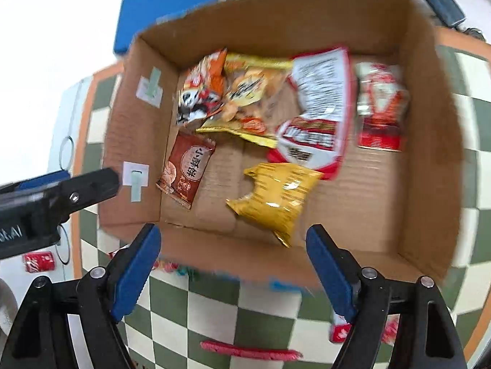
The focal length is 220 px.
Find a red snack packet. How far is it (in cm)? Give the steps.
Pixel: (190, 152)
Endpoints: (172, 198), (198, 135)
Span in the image = √((198 − 172)² + (198 − 135)²) = 68 px
Actual span ≈ 8.6 cm
Depth = focal length × actual span ÷ span in the image = 220 × 8.6 ÷ 68 = 27.8 cm
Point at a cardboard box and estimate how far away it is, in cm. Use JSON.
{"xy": [391, 208], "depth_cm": 18.2}
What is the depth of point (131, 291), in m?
0.070
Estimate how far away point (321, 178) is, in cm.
20.7
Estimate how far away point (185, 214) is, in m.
0.270
